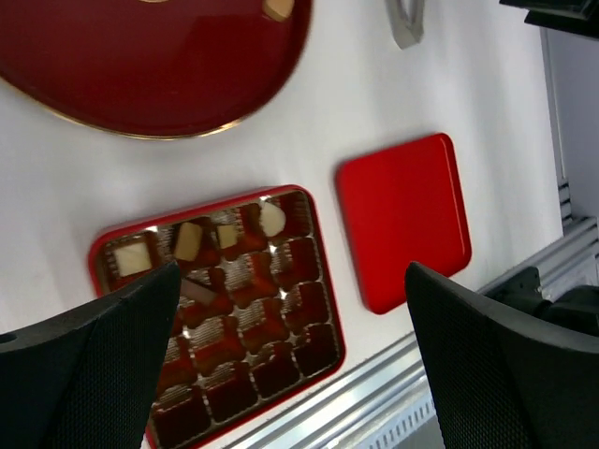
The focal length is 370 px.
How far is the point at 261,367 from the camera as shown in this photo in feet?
1.09

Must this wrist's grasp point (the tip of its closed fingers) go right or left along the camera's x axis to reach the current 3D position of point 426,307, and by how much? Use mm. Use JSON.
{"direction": "right", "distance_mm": 47}

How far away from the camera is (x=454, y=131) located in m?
0.48

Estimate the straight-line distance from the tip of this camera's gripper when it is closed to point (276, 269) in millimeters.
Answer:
192

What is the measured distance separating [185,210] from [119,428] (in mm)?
194

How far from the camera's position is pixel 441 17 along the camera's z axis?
0.46m

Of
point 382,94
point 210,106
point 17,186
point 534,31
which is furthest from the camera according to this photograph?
point 534,31

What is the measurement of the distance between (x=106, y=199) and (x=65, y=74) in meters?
0.10

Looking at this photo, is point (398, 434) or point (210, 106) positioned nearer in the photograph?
point (210, 106)

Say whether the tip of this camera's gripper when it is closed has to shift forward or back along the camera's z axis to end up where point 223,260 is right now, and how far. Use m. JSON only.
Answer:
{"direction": "forward", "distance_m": 0.171}

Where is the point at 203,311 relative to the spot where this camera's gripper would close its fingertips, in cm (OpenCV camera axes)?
(-7.9, 5.3, 16.1)

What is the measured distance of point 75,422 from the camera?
3.08 inches

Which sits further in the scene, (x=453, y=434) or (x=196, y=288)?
(x=196, y=288)

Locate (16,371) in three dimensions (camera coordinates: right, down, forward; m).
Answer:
(-0.048, 0.025, 0.062)

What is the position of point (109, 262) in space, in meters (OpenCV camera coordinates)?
(-0.145, 0.027, 0.278)

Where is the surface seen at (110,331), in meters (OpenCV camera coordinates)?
(-0.048, 0.027, 0.093)

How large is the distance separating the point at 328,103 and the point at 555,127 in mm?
452

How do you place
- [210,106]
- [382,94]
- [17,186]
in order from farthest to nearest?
[382,94] → [210,106] → [17,186]

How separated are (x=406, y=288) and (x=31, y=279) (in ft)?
0.91

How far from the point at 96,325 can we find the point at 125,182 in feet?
0.79

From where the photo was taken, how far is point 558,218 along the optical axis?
2.037 ft

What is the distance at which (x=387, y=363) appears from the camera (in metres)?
0.45

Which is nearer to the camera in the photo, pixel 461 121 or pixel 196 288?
pixel 196 288

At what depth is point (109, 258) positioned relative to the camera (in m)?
0.28

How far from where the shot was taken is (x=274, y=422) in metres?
0.38

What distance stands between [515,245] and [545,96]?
0.804 ft

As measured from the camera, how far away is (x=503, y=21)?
52.0 centimetres
